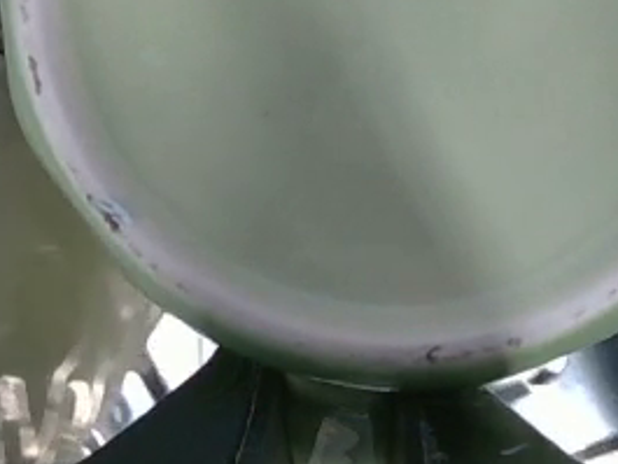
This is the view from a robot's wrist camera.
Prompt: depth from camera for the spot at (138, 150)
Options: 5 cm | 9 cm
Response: 9 cm

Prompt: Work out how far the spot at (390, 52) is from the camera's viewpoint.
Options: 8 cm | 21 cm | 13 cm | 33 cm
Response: 8 cm

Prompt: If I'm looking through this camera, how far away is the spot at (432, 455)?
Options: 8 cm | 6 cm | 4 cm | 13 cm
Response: 8 cm

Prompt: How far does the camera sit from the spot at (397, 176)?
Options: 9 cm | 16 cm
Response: 9 cm

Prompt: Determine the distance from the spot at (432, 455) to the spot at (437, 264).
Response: 2 cm

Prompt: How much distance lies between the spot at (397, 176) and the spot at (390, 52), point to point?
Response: 1 cm

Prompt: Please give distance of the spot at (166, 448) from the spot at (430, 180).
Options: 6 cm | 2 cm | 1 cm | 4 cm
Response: 4 cm

